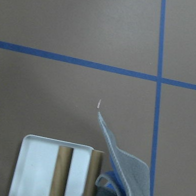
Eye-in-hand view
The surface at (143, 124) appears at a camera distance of 39.6 centimeters.
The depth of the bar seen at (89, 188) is 28.0 centimeters.
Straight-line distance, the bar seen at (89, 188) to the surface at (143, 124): 15.9 centimeters.
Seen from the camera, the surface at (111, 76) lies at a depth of 38.9 centimeters.
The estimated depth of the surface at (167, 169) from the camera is 40.0 centimeters.
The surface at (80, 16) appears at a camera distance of 38.6 centimeters.
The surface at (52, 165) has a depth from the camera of 34.4 centimeters.
